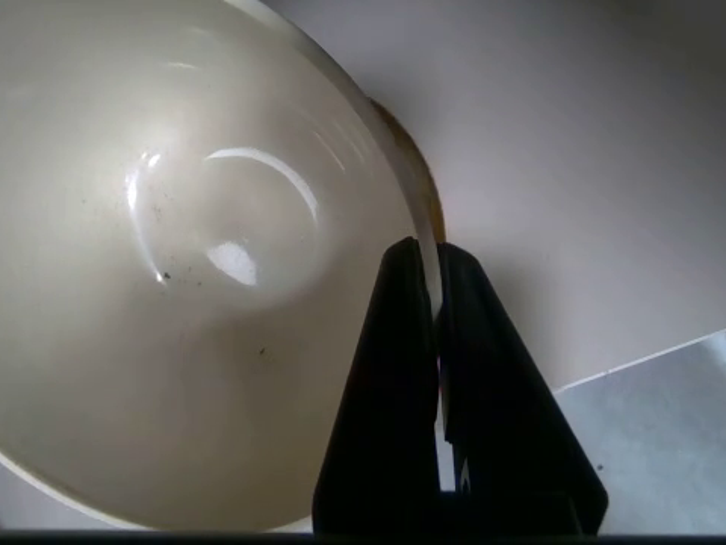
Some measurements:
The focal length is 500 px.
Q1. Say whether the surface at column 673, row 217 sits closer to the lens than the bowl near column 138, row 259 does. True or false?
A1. True

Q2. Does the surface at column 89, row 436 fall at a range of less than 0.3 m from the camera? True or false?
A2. True

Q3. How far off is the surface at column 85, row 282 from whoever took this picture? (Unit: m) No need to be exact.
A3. Around 0.17 m

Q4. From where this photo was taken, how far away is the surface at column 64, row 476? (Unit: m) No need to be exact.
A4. Around 0.15 m

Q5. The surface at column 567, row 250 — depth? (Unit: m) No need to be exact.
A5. Around 0.16 m

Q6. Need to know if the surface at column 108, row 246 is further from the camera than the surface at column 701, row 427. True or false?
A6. False

